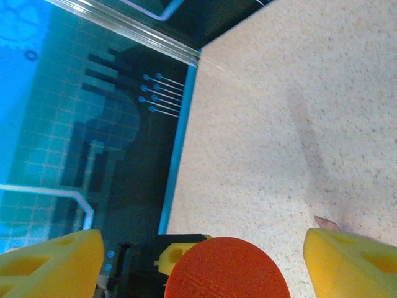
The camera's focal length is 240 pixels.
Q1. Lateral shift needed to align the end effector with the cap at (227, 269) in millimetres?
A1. 10 right

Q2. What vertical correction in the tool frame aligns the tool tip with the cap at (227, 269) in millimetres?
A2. 13 down

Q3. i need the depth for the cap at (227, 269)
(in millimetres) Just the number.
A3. 97

